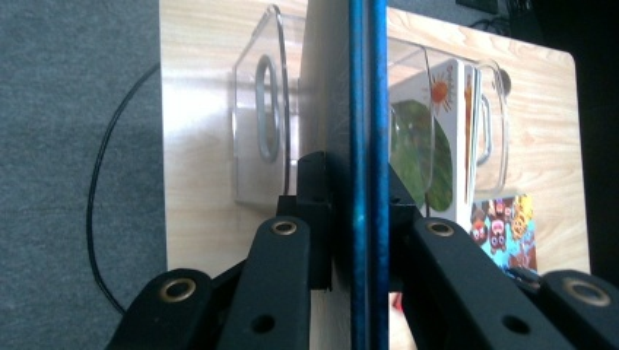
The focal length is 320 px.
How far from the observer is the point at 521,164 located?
0.573 meters

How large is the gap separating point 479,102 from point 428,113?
5.8 cm

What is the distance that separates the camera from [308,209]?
0.083 meters

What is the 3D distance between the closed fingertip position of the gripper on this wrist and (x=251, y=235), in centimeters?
25.6

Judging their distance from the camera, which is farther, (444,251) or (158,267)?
(158,267)

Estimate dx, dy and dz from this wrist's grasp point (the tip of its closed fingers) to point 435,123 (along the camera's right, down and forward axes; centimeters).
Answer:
(11.2, -5.2, 19.5)

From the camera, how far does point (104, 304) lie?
82.3 centimetres

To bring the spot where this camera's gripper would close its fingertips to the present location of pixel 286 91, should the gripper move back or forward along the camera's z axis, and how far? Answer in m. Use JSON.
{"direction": "forward", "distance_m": 0.108}

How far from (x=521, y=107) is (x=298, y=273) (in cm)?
66.9

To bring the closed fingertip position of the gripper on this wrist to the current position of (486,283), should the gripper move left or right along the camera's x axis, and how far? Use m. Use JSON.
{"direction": "right", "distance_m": 0.022}

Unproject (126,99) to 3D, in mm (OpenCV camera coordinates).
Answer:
(-507, -208, 871)

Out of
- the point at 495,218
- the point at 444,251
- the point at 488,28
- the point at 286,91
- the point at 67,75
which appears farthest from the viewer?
the point at 488,28

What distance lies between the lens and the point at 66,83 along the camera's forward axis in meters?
0.816

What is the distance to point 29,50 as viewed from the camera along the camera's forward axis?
2.581 feet

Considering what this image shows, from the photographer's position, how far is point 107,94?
0.853m

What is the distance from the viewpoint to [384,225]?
0.070m

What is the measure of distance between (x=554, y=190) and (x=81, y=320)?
1.130 m

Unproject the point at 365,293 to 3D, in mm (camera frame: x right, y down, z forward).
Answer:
(13, 27, 71)

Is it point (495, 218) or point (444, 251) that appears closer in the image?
point (444, 251)

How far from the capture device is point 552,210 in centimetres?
61.0

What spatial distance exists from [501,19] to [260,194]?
185.2cm

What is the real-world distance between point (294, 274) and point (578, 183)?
821mm

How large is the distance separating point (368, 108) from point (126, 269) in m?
0.966

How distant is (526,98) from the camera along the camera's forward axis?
58.8cm

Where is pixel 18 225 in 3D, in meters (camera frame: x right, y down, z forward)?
(-0.701, 0.121, 0.757)

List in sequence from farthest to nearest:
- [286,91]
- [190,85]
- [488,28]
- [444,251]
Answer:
[488,28], [190,85], [286,91], [444,251]
